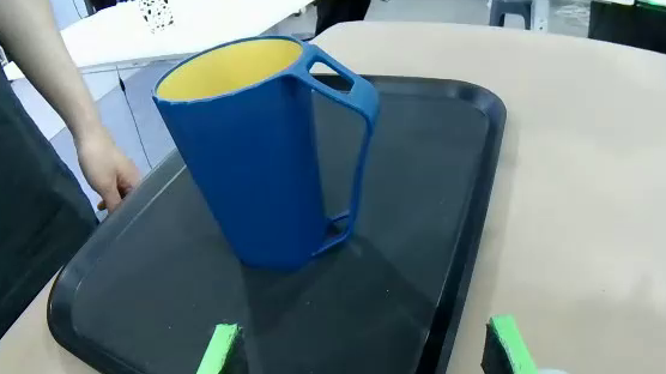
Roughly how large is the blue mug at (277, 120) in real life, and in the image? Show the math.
True size ≈ 13.2 cm
Edges: (236, 41), (340, 241)
Size in pixels = sqrt((340 - 236)^2 + (241 - 41)^2) = 225 px
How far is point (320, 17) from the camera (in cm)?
184.7
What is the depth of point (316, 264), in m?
0.252
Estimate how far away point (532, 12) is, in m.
1.291
